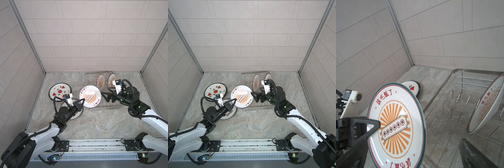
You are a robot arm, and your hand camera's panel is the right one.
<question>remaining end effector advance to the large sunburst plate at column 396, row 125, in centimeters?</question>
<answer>about 8.4 centimeters</answer>
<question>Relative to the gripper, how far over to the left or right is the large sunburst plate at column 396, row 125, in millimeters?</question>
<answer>left: 28 millimeters</answer>
